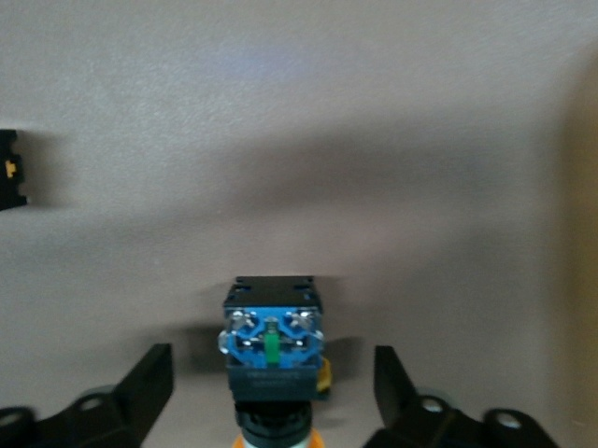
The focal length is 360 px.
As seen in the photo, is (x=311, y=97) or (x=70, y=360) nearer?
(x=311, y=97)

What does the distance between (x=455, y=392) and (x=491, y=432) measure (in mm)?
76

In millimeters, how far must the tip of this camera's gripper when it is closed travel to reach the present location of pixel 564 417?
138

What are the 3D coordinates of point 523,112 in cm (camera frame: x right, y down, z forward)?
(8.5, -4.3, 13.6)

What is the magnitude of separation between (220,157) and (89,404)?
92 millimetres

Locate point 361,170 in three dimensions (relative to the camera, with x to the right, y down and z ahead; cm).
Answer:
(2.3, -2.2, 14.2)

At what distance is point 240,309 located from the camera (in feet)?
0.407

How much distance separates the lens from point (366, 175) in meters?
0.142

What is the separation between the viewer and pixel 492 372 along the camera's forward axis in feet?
0.534

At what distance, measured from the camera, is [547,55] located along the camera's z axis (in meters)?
0.132

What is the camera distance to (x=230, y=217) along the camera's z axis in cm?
14.6

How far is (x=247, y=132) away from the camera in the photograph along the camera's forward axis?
5.45 inches

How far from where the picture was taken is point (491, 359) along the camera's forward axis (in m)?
0.161

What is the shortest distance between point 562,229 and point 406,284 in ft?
0.221

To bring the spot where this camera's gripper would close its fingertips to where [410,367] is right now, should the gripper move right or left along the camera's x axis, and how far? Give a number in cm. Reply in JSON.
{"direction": "right", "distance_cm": 6.0}

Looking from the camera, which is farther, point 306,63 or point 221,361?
point 221,361

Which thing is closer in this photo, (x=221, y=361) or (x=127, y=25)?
(x=127, y=25)

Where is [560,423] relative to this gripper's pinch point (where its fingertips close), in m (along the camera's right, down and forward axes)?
(0.133, 0.034, 0.005)

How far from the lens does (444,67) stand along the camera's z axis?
0.133 metres

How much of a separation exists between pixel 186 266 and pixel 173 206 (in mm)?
26

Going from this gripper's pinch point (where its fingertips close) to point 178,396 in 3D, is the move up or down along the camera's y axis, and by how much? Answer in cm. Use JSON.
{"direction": "down", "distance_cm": 1.9}

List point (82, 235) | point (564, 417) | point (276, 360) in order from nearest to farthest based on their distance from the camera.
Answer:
point (276, 360) < point (82, 235) < point (564, 417)

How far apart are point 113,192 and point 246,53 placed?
0.075 meters

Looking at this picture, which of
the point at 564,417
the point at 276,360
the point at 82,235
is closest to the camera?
the point at 276,360

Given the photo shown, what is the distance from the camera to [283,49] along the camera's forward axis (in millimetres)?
132

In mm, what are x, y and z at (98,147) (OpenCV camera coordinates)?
(-79, -30, 140)

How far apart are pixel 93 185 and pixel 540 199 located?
0.179m
